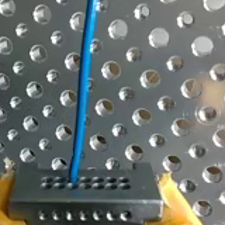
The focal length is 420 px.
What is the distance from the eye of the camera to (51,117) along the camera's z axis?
0.230 metres

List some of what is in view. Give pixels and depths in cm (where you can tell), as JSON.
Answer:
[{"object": "grey connector", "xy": [84, 190], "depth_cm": 10.9}, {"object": "blue cable", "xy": [86, 69]}]

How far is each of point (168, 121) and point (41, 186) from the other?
0.114 m

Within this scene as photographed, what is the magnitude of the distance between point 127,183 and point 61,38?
123mm

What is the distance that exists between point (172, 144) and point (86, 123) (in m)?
0.046

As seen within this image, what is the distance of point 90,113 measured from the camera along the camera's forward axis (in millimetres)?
222

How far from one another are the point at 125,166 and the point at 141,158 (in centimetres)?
1.0

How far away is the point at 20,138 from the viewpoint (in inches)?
9.38

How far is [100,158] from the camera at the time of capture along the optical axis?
0.751 ft

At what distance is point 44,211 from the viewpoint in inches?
4.13

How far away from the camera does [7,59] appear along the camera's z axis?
0.741 ft

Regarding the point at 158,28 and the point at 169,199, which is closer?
the point at 169,199

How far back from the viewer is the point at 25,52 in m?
0.222

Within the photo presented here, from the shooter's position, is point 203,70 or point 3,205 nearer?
point 3,205

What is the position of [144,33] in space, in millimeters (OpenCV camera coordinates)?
(15, -37, 204)

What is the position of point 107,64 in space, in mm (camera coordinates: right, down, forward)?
(-3, -24, 212)

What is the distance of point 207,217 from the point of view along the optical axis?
223 millimetres

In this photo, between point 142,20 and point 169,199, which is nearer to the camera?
point 169,199
